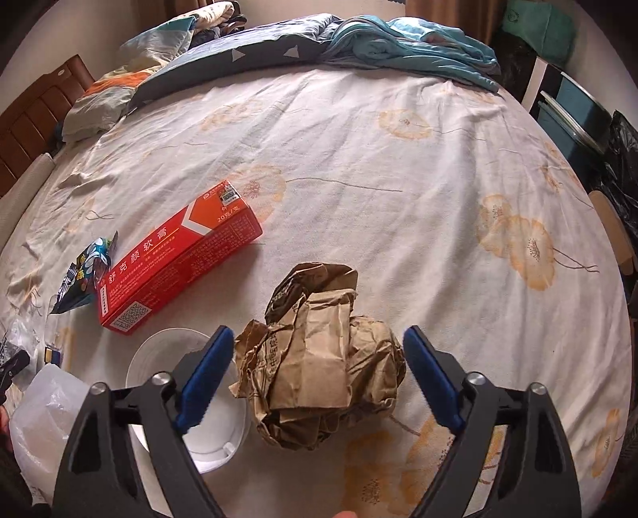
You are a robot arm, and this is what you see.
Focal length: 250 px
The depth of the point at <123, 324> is 13.8 cm.
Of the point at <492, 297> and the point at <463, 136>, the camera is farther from the point at <463, 136>.
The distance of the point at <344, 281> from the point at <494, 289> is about 11.2 cm.
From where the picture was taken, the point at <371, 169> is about 20.1 cm away.
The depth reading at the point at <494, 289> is 13.5 cm.
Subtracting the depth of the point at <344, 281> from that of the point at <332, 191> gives 8.1 cm.
